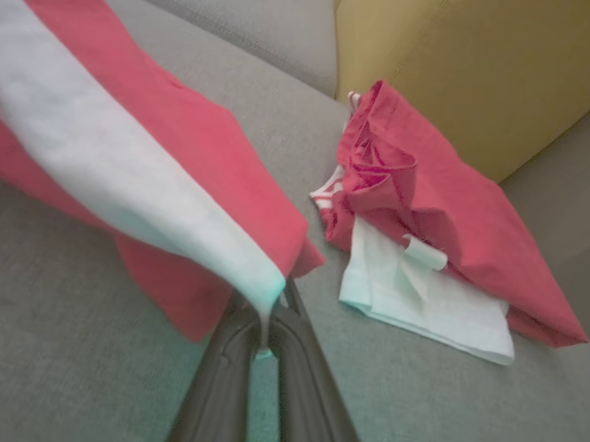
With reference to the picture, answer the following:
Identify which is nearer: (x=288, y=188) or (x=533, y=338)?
(x=288, y=188)

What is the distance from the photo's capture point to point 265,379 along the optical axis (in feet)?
0.385

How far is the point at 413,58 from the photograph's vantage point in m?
0.463

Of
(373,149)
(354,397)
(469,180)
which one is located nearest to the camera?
(354,397)

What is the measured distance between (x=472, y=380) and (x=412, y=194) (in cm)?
11.2

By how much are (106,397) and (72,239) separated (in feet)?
0.202

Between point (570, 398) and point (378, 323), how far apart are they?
0.173 m

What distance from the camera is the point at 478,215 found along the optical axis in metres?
0.219

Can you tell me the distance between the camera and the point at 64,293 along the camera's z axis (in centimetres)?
9.9

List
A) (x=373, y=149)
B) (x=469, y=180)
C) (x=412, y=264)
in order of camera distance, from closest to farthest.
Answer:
1. (x=412, y=264)
2. (x=373, y=149)
3. (x=469, y=180)

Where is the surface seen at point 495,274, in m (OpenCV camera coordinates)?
(0.125, 0.034, 0.200)

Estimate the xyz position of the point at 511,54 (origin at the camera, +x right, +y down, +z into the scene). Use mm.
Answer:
(283, -219, 436)

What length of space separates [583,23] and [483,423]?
502 mm

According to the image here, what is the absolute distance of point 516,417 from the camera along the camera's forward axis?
0.577 ft

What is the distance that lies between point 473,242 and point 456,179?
55 millimetres

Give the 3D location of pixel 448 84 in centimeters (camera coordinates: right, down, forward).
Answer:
(21.7, -19.4, 46.8)

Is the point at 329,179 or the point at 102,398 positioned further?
the point at 329,179

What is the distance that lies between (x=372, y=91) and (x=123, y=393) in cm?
24.9

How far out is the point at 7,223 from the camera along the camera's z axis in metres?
0.102

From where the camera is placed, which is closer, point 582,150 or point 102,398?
point 102,398

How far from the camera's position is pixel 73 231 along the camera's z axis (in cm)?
11.2

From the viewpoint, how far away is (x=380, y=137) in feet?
0.687

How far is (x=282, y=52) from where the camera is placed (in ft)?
1.701
